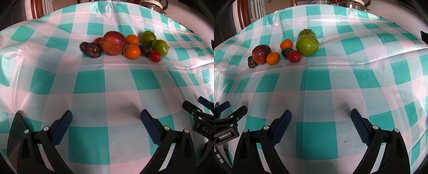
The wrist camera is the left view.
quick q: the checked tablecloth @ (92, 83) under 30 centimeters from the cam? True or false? true
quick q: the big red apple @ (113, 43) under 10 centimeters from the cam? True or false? false
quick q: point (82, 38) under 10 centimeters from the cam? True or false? false
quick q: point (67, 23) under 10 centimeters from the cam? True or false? false
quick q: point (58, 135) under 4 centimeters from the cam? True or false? false
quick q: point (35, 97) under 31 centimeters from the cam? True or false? true
